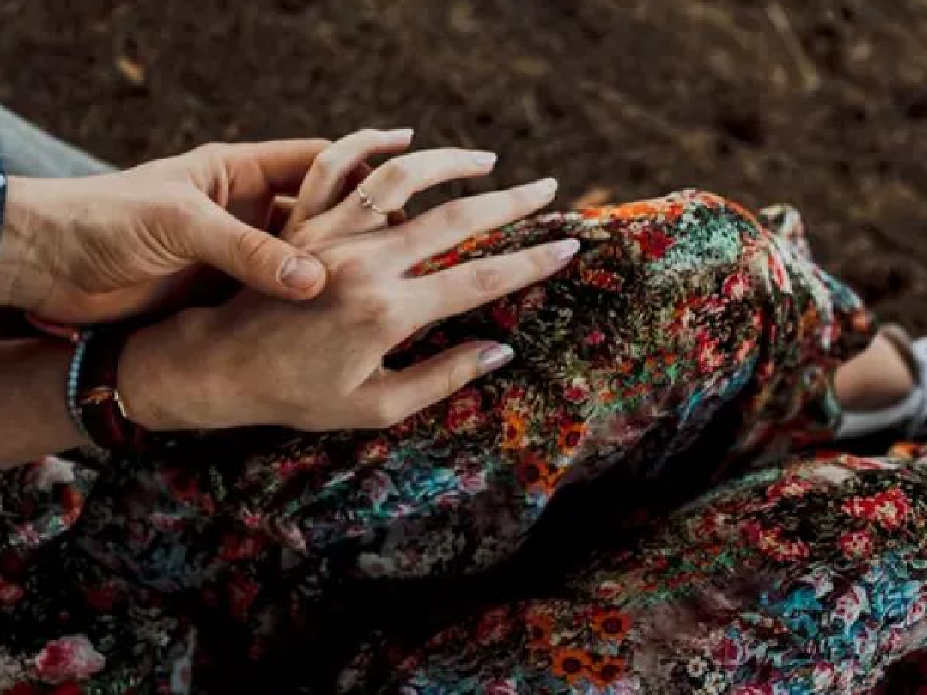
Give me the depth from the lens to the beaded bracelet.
77 cm

